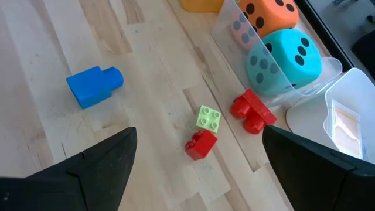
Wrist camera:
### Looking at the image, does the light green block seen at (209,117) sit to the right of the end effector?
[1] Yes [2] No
1

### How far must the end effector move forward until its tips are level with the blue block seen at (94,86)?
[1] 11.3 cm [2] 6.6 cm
1

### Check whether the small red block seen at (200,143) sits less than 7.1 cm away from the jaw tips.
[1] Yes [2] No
2

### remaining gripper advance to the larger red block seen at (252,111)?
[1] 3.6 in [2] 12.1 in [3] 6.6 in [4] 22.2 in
3

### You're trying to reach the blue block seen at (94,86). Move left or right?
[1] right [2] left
2

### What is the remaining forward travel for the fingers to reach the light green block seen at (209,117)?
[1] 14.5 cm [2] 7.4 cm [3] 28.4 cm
1

